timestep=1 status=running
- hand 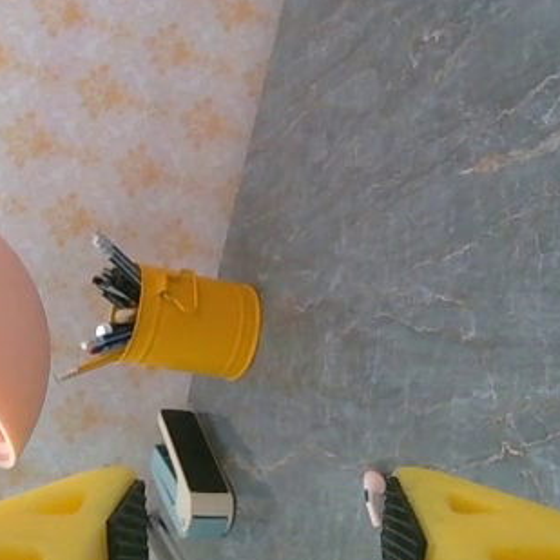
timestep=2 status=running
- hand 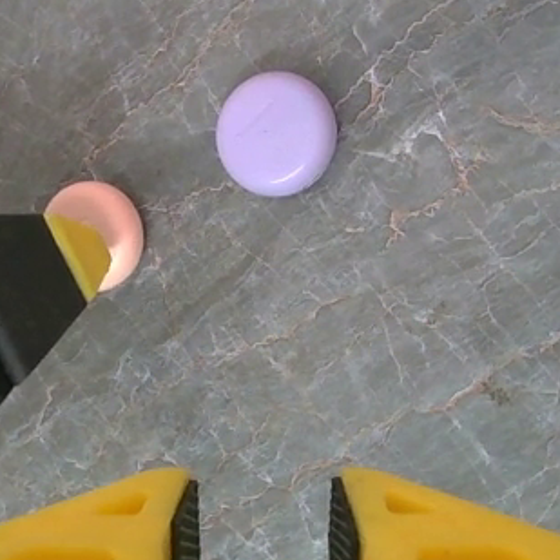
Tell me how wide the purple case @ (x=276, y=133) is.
Roughly 4.8 centimetres
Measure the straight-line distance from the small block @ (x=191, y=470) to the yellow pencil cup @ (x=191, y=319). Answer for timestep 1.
Roughly 13.9 centimetres
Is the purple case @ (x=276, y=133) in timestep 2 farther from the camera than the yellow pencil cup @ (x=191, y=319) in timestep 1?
No
